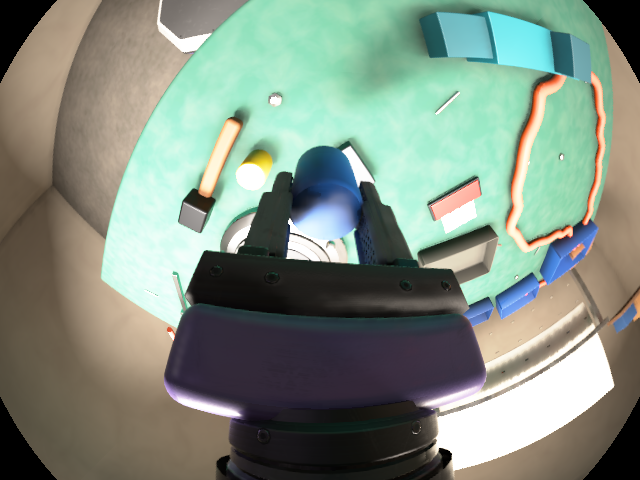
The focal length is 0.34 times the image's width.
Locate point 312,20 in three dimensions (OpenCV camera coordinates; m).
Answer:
(-0.010, -0.301, 0.183)

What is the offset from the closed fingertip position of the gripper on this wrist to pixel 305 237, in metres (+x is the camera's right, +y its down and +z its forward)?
(-0.031, 0.029, 0.263)

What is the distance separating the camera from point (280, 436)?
0.029 metres

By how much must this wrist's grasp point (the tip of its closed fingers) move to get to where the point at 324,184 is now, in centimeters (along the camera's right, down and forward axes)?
(-0.1, 0.4, -3.8)

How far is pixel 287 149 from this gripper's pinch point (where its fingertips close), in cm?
21.6

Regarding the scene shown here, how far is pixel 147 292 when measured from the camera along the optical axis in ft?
2.121

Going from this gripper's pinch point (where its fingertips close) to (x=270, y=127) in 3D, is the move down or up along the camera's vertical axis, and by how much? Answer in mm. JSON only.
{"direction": "up", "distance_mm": 142}

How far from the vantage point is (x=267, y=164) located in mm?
309

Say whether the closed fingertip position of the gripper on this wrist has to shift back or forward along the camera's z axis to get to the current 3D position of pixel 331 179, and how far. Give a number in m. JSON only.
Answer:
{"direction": "back", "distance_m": 0.037}

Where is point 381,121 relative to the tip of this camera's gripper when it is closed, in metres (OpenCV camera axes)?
(0.093, -0.152, 0.142)

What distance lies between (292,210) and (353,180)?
0.041 metres

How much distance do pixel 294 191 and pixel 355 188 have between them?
0.034 m

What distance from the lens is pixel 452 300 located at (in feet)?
0.207

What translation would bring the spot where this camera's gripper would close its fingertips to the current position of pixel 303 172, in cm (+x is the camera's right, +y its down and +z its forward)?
(-1.3, -0.8, -2.3)

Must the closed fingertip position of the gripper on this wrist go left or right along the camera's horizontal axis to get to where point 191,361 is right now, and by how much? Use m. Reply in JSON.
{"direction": "left", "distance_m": 0.034}

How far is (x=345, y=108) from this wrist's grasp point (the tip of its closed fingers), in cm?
21.2

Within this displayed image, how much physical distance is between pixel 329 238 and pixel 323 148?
0.222 ft

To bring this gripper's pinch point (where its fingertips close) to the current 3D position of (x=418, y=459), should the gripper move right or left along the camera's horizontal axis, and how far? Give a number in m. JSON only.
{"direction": "right", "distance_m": 0.018}

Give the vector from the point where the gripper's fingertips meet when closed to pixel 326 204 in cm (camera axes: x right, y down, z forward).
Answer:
(0.1, 1.3, -2.9)

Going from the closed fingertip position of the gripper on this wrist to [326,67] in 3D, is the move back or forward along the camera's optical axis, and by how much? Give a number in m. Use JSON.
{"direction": "forward", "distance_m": 0.086}
